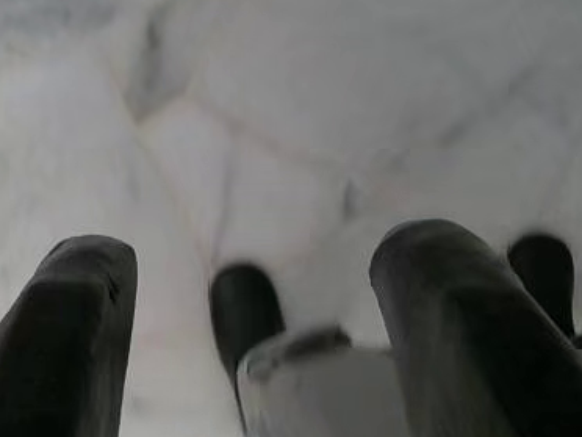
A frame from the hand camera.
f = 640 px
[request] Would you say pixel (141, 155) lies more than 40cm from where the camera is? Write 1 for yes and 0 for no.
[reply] 1
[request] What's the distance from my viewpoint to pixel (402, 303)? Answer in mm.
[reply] roughly 96mm
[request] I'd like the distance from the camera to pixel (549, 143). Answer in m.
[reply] roughly 0.680m
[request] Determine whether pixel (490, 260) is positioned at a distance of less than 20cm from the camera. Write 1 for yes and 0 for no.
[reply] 1
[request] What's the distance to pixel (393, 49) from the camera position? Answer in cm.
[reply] roughly 65.1cm
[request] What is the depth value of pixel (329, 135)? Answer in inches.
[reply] roughly 25.5in
